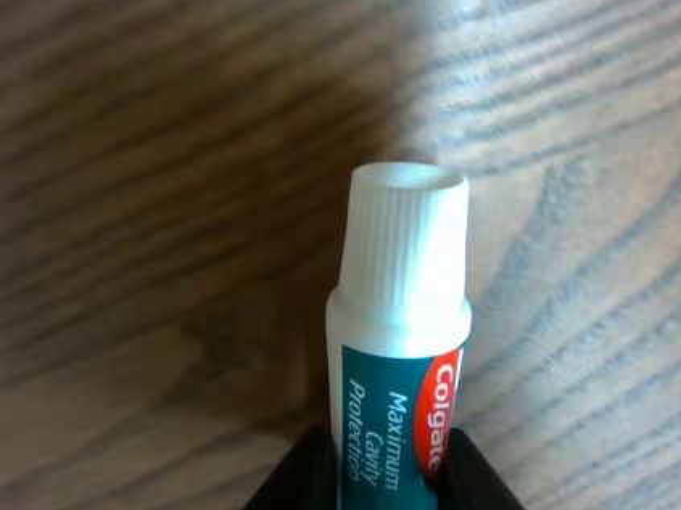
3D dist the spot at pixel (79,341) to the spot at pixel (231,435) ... 3 cm
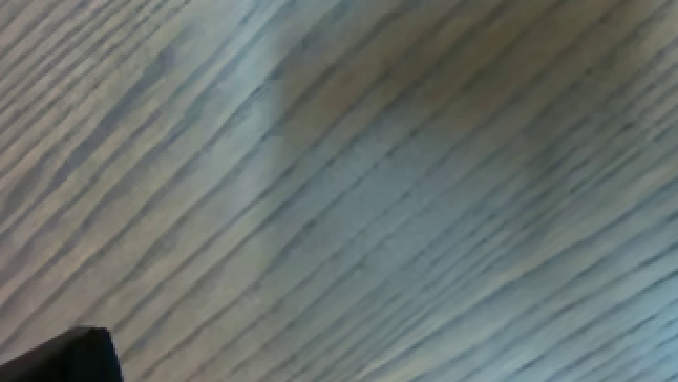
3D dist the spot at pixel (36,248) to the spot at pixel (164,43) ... 8 cm
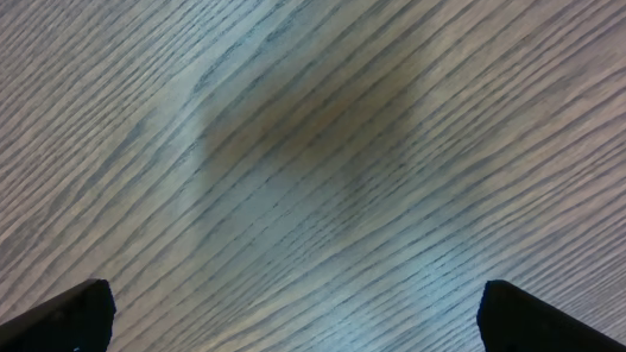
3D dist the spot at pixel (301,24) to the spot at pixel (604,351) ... 17 cm
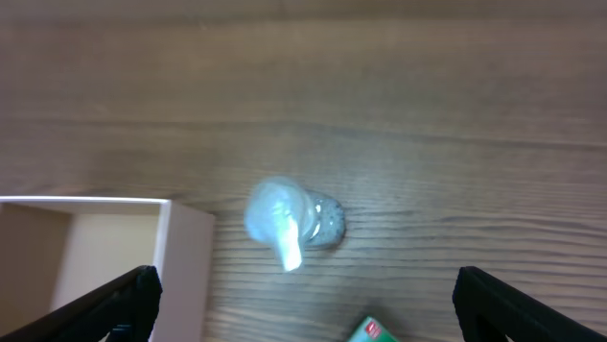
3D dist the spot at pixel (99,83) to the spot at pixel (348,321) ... 44 cm
